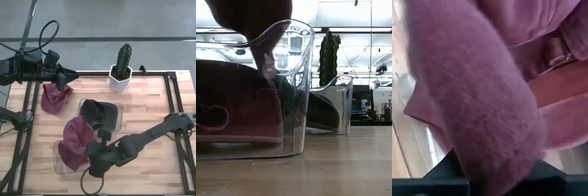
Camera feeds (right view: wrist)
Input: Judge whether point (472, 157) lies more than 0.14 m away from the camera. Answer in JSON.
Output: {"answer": false}
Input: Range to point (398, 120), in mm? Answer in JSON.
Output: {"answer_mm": 312}
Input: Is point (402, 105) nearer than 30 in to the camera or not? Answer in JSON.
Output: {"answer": true}
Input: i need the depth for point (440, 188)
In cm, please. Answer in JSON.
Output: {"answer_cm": 3.3}
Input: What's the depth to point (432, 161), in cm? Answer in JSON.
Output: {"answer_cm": 29.9}
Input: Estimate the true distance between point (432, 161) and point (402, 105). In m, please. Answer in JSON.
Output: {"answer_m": 0.104}
